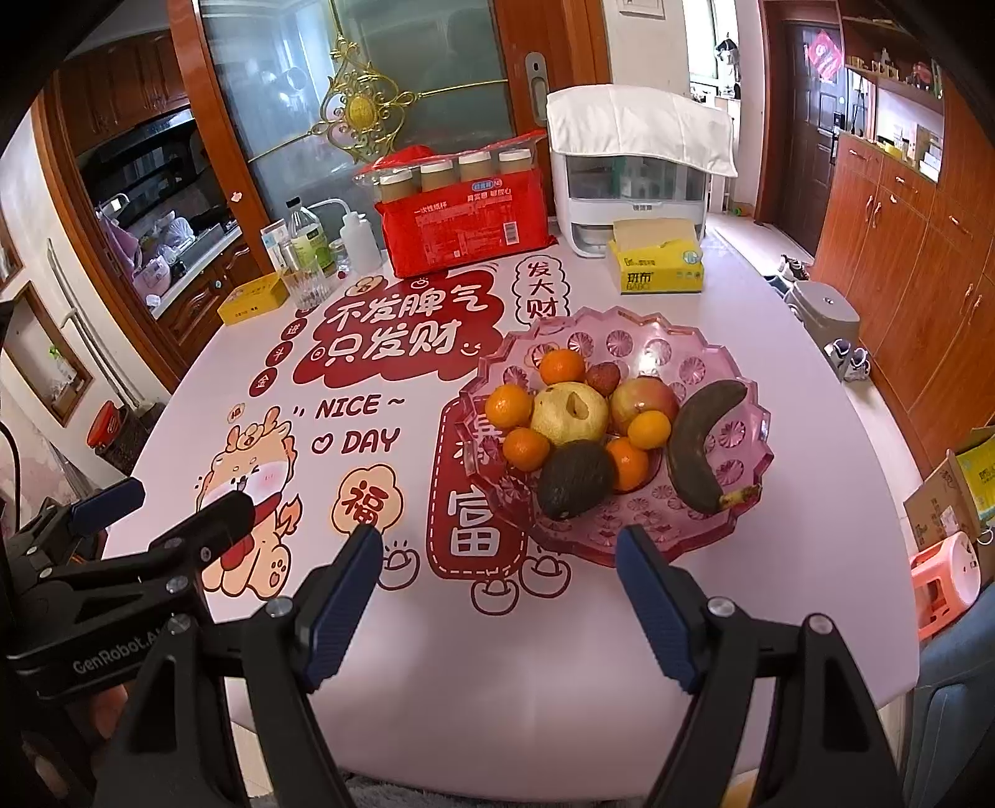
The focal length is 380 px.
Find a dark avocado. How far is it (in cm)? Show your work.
Pixel: (574, 478)
Endpoints: (561, 444), (586, 511)
Size in pixels = √((586 − 561)² + (511 − 444)²) = 72 px
Real size ≈ 5.6 cm
Distance = focal length × real size ÷ size in pixels = 380 × 5.6 ÷ 72 = 29.6 cm
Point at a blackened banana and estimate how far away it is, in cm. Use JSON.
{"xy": [699, 450], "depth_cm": 26.8}
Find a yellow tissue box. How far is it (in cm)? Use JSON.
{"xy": [655, 258], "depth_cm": 47.4}
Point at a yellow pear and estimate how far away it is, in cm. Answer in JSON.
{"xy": [569, 413], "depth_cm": 32.1}
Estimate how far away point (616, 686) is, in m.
0.227
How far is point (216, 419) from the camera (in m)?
0.491
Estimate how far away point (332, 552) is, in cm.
33.1
